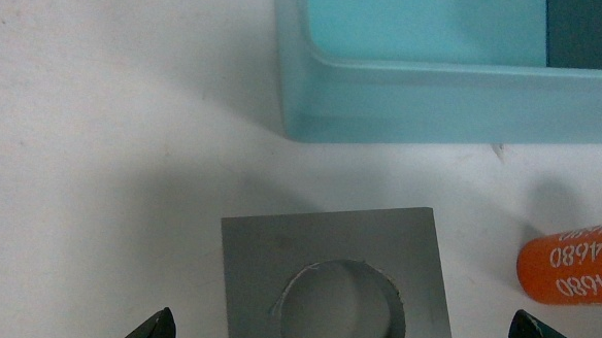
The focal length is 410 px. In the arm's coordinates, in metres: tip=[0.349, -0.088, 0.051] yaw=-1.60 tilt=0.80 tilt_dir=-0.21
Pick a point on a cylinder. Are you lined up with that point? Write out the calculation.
Cylinder: pixel (575, 267)
Going straight down, the gripper lands at: (285, 322)
Gap right in the image ≈ 0.163 m
Gap up in the image ≈ 0.033 m
Image right, in the arm's axes = (cos(yaw), sin(yaw)) = (cos(-1.60), sin(-1.60)) = (-0.029, -1.000)
Image up, in the arm's axes = (-sin(yaw), cos(yaw)) = (1.000, -0.029)
Move = gap right · image right + gap up · image up = 0.163 · (-0.029, -1.000) + 0.033 · (1.000, -0.029) = (0.028, -0.164) m
Target = tip + move = (0.349, -0.088) + (0.028, -0.164) = (0.377, -0.252) m
Distance to move = √(0.028² + (-0.164)²) = 0.166 m
Lined up (within 0.02 m)? 0.166 ≥ 0.02, so no
